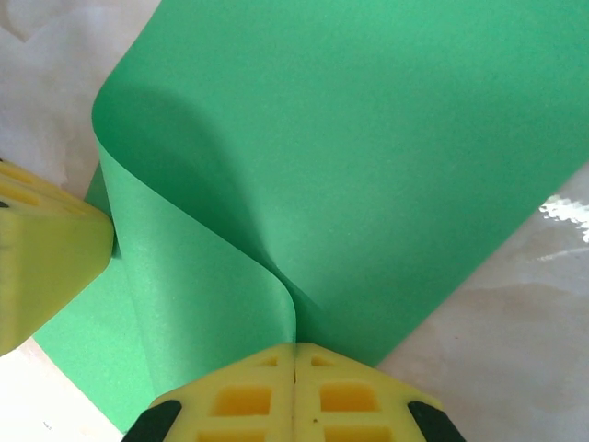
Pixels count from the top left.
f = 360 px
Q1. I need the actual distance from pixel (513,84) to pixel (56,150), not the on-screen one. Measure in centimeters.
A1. about 12 cm

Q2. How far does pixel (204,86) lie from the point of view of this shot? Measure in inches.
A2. about 3 in

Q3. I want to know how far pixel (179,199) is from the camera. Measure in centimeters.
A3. about 9 cm

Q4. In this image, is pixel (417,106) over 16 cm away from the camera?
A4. no

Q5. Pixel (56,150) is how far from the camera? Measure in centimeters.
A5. about 11 cm

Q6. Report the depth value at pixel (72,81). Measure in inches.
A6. about 4 in

